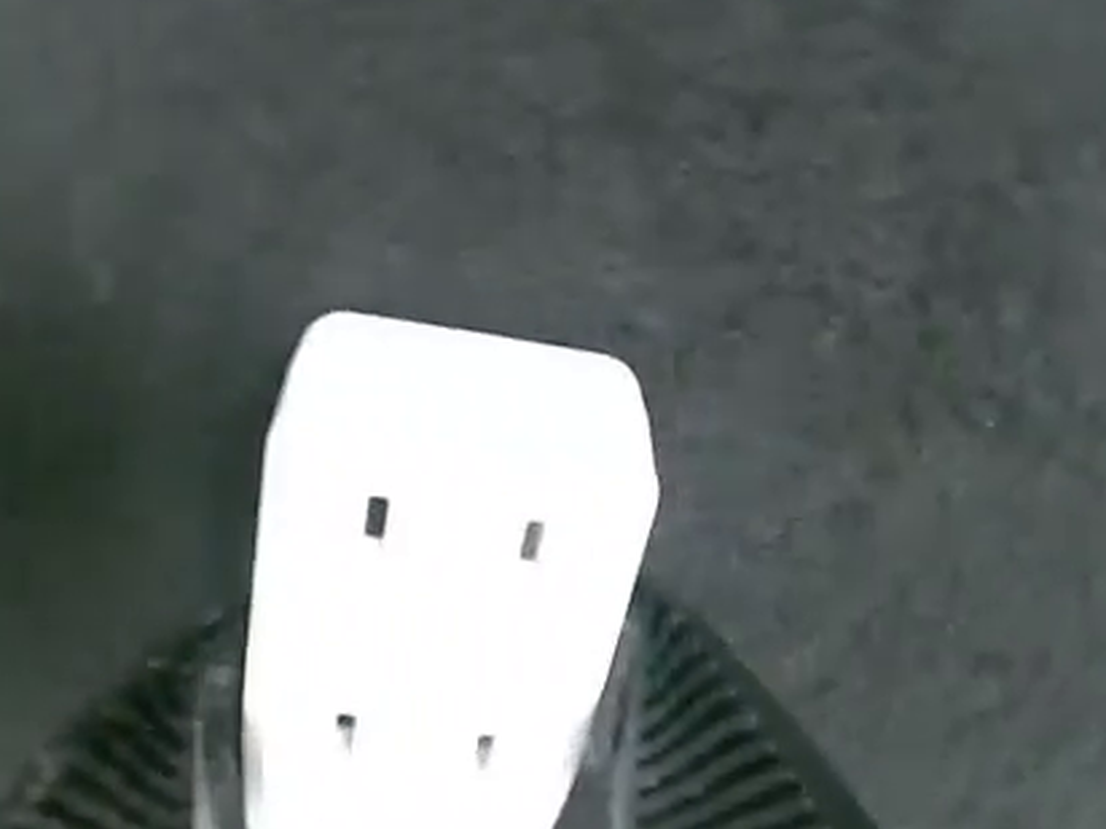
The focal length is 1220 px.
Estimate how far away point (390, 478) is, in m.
0.10
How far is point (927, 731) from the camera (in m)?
0.12
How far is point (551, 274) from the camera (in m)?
0.10
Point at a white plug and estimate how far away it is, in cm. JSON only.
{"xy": [457, 508], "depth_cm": 9.6}
